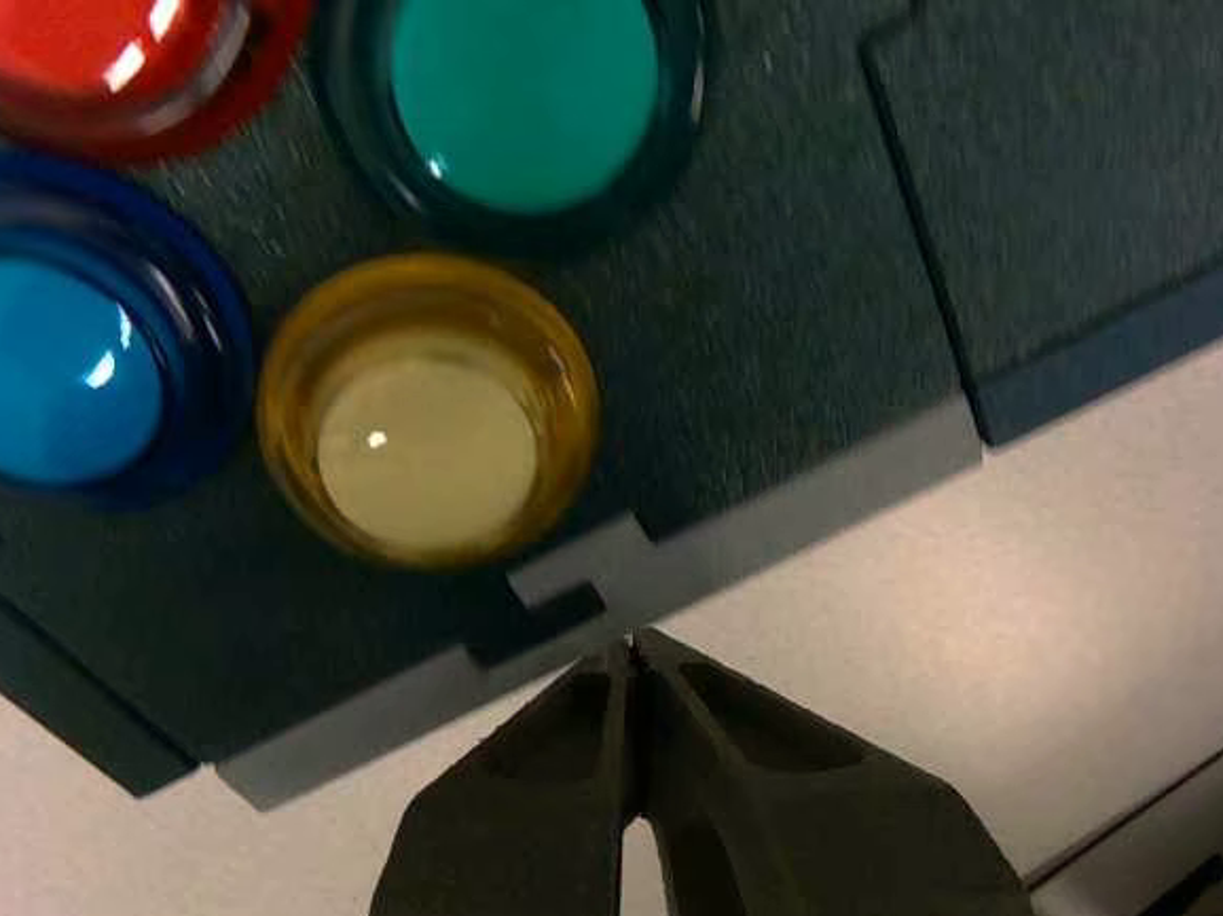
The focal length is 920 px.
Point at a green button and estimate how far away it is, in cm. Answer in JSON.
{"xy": [525, 98], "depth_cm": 7.4}
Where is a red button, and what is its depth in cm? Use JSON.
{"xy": [100, 51], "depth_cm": 6.8}
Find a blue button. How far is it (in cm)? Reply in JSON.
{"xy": [32, 369], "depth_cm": 7.7}
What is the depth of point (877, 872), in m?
0.072
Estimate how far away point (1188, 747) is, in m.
0.276
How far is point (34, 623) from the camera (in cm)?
10.0
